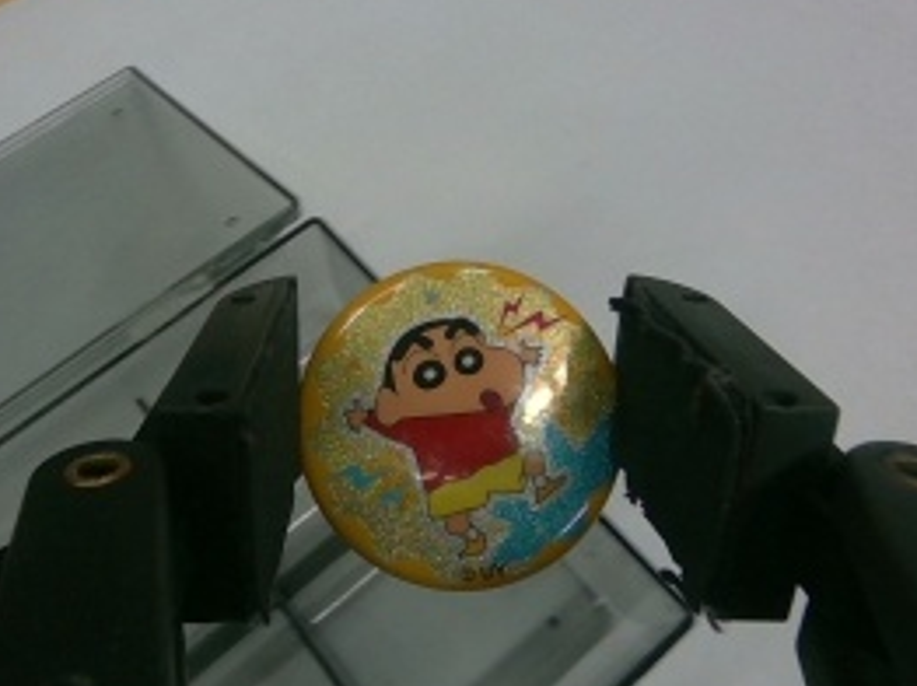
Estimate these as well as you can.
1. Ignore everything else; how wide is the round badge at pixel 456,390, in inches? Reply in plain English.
The round badge at pixel 456,390 measures 1.4in across.
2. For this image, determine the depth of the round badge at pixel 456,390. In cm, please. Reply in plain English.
The range from the camera to the round badge at pixel 456,390 is 9.0cm.
